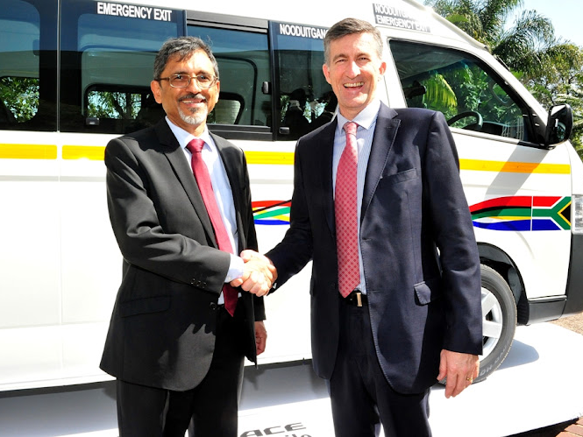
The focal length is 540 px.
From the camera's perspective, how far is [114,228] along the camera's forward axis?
184cm

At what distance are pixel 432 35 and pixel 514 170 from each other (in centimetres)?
108

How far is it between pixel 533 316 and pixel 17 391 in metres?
3.47

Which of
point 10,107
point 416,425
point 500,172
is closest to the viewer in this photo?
point 416,425

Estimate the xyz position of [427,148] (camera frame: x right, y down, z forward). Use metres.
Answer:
(0.46, -0.24, 1.85)

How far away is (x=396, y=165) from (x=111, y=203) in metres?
0.98

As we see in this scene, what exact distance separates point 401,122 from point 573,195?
2566mm

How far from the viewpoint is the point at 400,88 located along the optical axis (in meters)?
3.56

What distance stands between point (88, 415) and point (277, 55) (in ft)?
7.85

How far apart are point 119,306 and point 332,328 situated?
743 mm

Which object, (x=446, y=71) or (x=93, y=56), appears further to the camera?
(x=446, y=71)

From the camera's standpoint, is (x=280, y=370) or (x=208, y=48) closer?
(x=208, y=48)

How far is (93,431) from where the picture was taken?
2.97 m

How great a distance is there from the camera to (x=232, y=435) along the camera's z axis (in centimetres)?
203

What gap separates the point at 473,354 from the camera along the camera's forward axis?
1.76 metres

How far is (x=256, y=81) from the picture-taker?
3.19 meters

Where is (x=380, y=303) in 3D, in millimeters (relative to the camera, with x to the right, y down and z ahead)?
(298, 286, 1825)

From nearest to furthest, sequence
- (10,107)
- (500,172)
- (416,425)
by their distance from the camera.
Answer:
(416,425), (10,107), (500,172)

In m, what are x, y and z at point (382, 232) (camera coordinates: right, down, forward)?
(0.31, 0.05, 1.83)

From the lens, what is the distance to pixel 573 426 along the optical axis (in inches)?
130

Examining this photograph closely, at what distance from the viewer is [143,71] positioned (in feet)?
9.68

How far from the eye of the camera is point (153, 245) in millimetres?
1740

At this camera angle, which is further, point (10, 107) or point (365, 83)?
point (10, 107)
